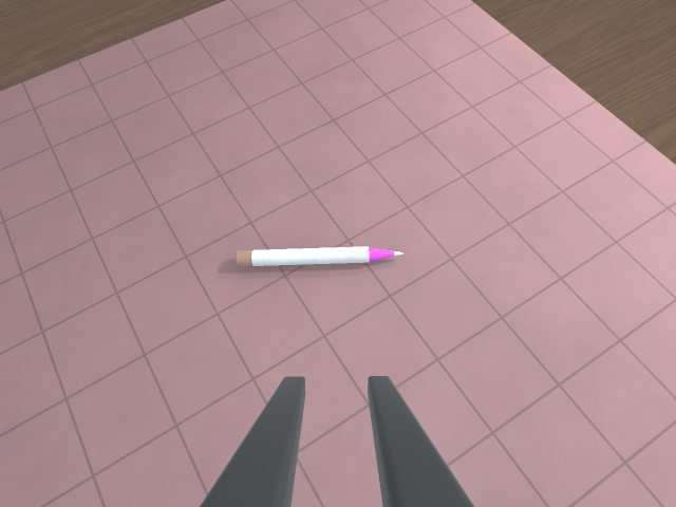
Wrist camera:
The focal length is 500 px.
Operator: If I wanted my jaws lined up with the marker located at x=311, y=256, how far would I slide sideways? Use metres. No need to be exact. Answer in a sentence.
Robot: The arm's lateral step to align the jaws with the marker located at x=311, y=256 is 0.02m left.
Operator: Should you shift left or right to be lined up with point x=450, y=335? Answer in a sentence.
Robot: With respect to the fingers, point x=450, y=335 is located on the right.
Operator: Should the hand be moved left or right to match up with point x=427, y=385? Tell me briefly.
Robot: To center on point x=427, y=385, the arm must translate right.
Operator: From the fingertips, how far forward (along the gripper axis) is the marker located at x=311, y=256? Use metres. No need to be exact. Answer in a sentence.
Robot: The approach-axis offset between the TCP and the marker located at x=311, y=256 is 0.23m.
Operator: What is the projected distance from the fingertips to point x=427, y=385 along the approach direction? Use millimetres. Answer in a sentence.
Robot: Projected onto the approach axis, the distance from the fingertips to point x=427, y=385 comes to 180mm.
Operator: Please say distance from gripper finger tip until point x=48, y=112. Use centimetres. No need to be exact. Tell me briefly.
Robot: Straight-line range from the fingertips to point x=48, y=112: 44cm.
